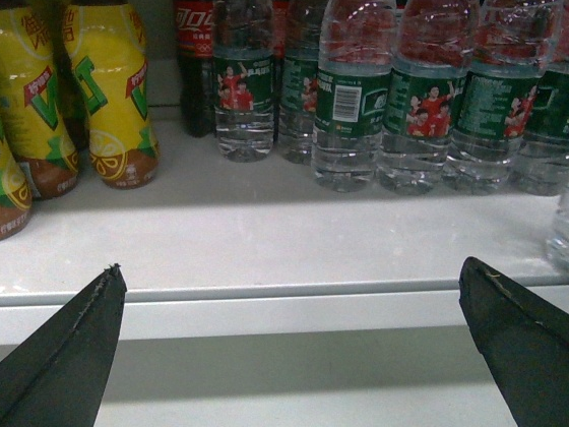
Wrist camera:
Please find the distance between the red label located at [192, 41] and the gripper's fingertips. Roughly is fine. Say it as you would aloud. sixteen inches
